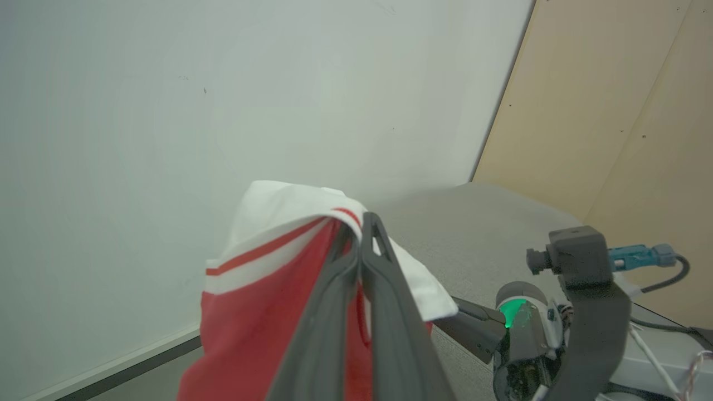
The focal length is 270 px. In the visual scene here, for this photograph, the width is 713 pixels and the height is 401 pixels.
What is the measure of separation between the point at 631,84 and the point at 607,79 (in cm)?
8.8

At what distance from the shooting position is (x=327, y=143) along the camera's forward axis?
0.686 meters

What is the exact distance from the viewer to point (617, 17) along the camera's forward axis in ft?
3.309

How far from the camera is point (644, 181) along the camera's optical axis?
1068mm

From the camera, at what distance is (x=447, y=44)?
0.862m

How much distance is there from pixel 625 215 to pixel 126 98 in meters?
1.690

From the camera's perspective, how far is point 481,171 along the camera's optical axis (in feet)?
4.804

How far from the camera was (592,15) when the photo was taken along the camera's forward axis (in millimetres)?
1052

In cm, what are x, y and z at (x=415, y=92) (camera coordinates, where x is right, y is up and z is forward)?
(18.3, 38.2, 85.0)

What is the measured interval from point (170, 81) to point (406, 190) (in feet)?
2.707

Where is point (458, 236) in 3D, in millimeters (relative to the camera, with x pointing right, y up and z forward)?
(256, -60, 686)

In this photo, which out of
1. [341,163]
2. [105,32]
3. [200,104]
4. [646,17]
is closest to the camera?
[105,32]

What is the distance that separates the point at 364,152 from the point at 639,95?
117.9 cm

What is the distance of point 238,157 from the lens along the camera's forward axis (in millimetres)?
530

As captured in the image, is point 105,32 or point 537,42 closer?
point 105,32

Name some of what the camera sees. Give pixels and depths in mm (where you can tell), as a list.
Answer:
- held garment (262, 311)
- beige panel (613, 111): 1082 mm
- seat (479, 223): 765 mm

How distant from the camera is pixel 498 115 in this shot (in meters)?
1.353

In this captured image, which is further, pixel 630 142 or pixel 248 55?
pixel 630 142
